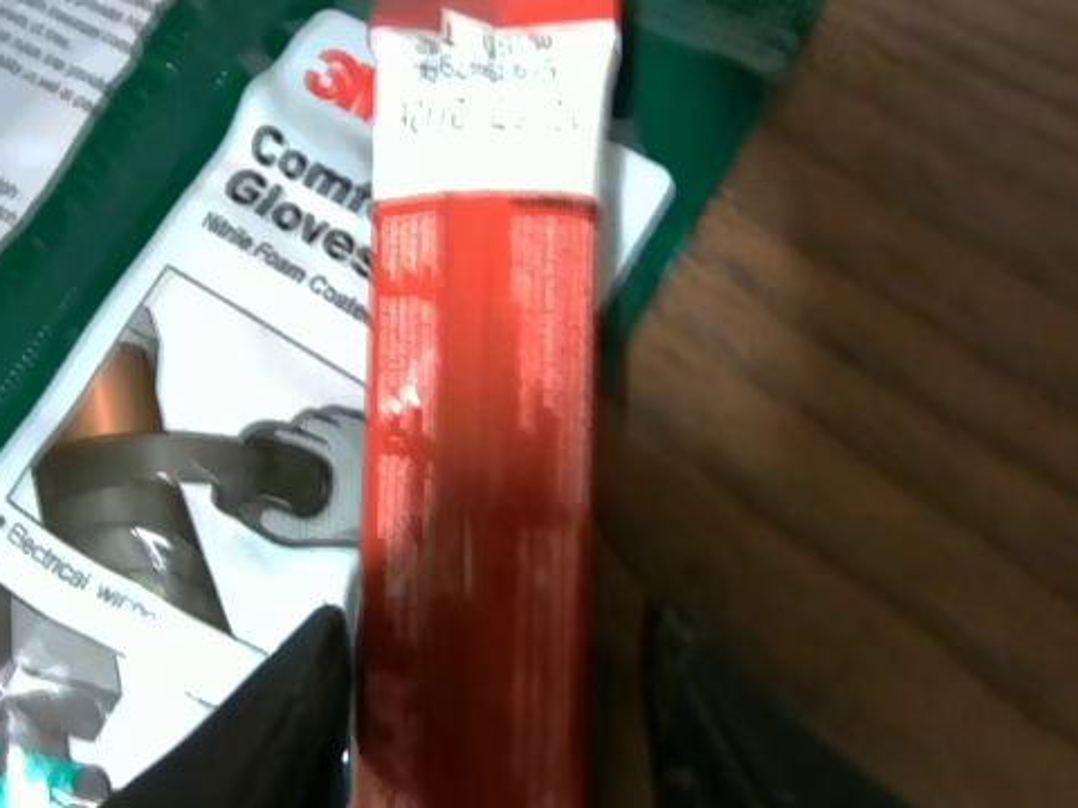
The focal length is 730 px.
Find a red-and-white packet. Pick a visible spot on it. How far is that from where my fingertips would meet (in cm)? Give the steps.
Where the fingertips would meet: at (481, 668), depth ≈ 9.5 cm
Red-and-white packet: at (497, 66), depth ≈ 9.2 cm
Ahead = object depth - fingertip depth = 9.2 - 9.5 = -0.3 cm
Right of the fingertips ≈ 0.2 cm
Down from the fingertips ≈ -7.7 cm
Straight-line distance = √(ahead² + right² + down²) = √((-0.3)² + 0.2² + (-7.7)²) = 7.7 cm
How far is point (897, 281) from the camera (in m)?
0.099
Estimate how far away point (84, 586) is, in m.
0.095
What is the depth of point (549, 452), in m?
0.087
